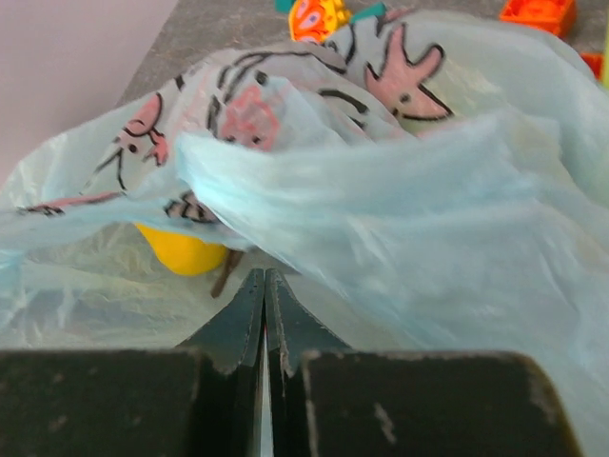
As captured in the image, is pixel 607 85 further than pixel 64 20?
No

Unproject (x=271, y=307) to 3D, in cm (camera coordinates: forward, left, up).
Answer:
(10.4, 0.9, -2.0)

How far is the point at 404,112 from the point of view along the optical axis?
7.96 inches

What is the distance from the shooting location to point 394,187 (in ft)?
0.390

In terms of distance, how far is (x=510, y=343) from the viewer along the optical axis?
12.0 centimetres

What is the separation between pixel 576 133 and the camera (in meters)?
0.132

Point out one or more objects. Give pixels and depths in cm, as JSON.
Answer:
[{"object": "plastic bag", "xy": [458, 209], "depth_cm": 11.9}]

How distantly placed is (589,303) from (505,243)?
0.025 metres

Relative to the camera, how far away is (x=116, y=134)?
0.246 metres

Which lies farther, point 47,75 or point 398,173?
point 47,75

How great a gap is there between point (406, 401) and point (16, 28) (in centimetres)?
64.7

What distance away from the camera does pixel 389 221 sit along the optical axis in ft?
0.403

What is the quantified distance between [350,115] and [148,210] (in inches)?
3.66

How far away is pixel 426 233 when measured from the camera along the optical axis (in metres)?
0.120

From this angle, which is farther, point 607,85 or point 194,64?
point 194,64

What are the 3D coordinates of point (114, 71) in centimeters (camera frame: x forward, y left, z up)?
(58.7, 28.2, 23.3)

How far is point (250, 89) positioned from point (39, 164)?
15.2cm

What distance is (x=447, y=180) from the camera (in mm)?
117
